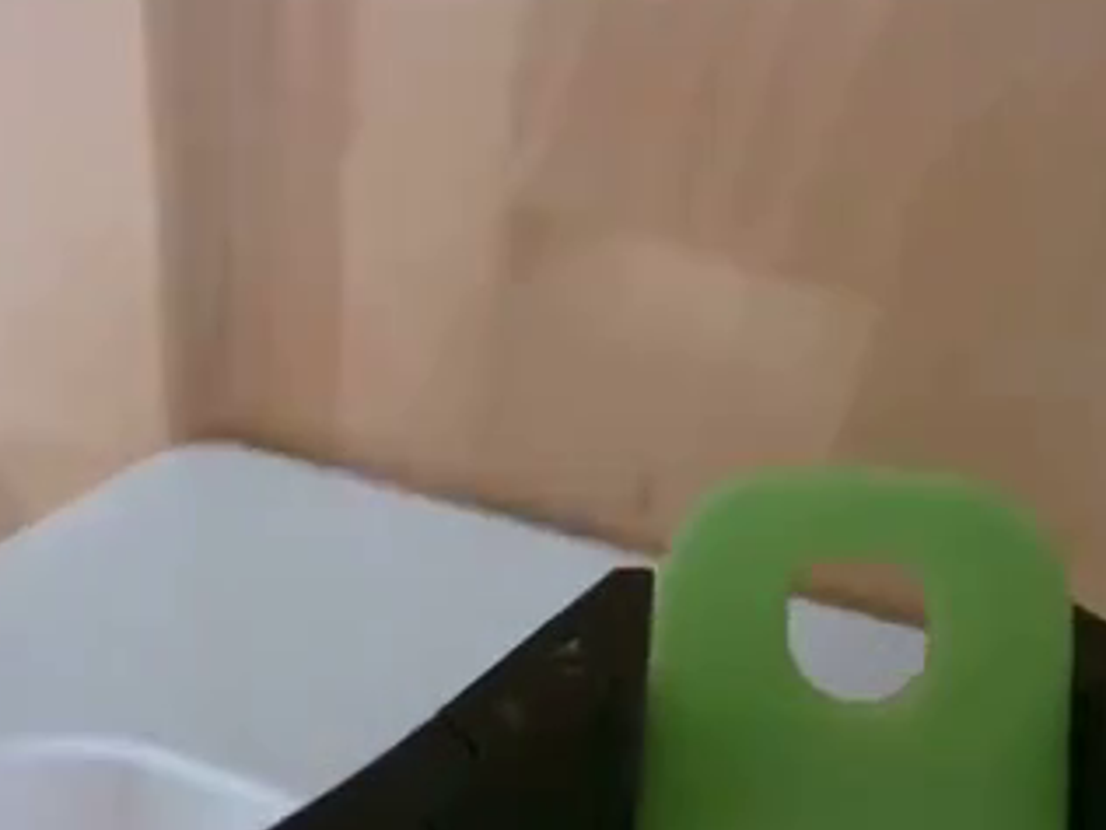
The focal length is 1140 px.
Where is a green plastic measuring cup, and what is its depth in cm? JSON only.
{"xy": [852, 824], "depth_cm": 8.1}
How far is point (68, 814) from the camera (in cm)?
12.1
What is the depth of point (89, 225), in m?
0.156
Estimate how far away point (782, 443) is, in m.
0.152
